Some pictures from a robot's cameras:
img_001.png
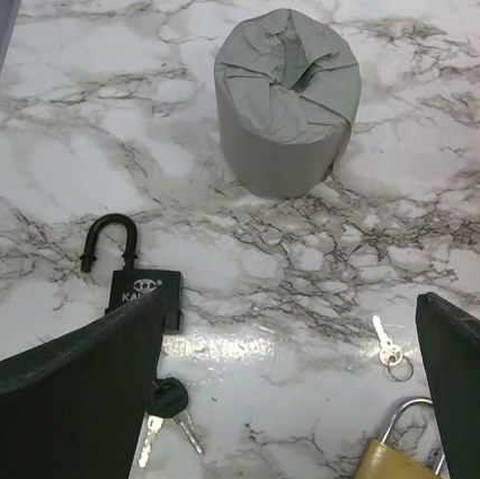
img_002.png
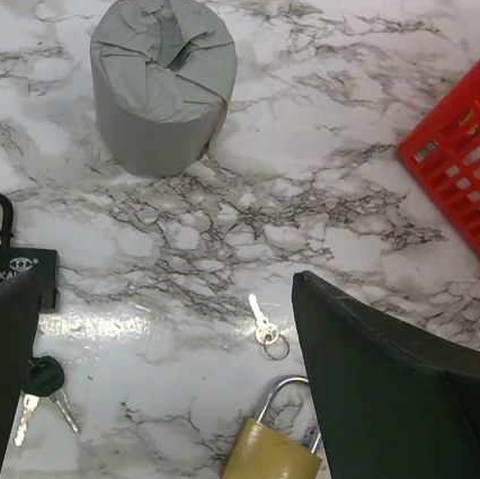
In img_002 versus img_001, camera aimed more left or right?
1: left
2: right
2: right
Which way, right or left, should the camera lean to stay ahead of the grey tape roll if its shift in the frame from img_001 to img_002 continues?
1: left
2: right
1: left
